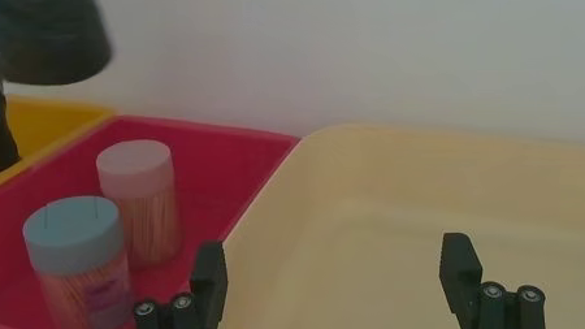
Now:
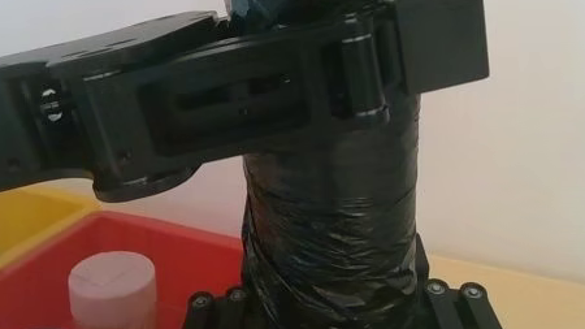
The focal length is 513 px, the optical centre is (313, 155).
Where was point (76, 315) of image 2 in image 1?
[105, 190]
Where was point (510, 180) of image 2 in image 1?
[485, 49]
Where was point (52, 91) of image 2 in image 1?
moved
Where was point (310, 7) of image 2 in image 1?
moved
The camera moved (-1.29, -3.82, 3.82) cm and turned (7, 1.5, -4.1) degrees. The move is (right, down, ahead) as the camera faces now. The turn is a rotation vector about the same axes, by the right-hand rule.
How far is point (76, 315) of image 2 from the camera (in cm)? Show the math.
In image 1: (105, 190)
Lens distortion: small
With the camera's turn undone = (105, 190) rotated by (-7, -1.5, 4.1) degrees = (82, 239)
Shift in y = 239 - 315 = -76 px
Pixels from centre = 239 - 155 = 84 px
Depth = (focal length × move down - pixels from centre × move ahead) / shift = (513 × (-3.82) - 84 × 3.82) / (-76) = (-1959.66 - 320.88) / (-76) = -2280.54 / (-76) = 30.0 cm
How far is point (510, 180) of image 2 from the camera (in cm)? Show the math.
In image 1: (485, 49)
Lens distortion: small
With the camera's turn undone = (485, 49) rotated by (-7, -1.5, 4.1) degrees = (472, 125)
Shift in y = 125 - 180 = -55 px
Pixels from centre = 125 - 155 = -30 px
Depth = (focal length × move down - pixels from centre × move ahead) / shift = (513 × (-3.82) - (-30) × 3.82) / (-55) = (-1959.66 - (-114.6)) / (-55) = -1845.06 / (-55) = 33.5 cm
